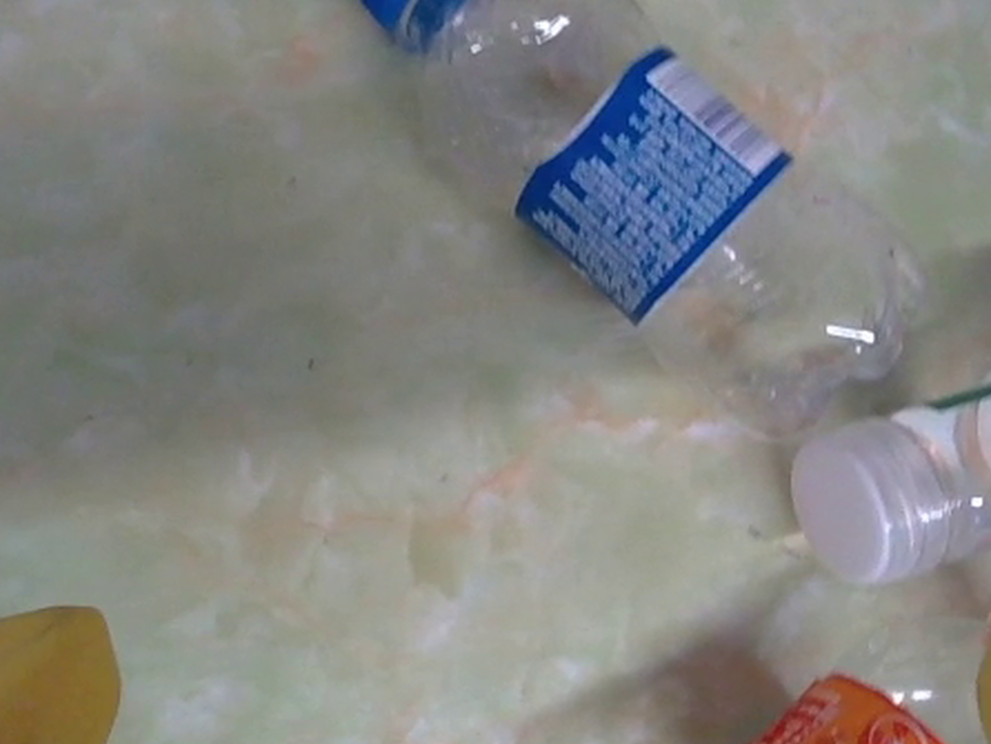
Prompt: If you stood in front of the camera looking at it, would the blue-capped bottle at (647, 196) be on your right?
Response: no

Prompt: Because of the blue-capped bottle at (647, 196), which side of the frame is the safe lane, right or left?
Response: left

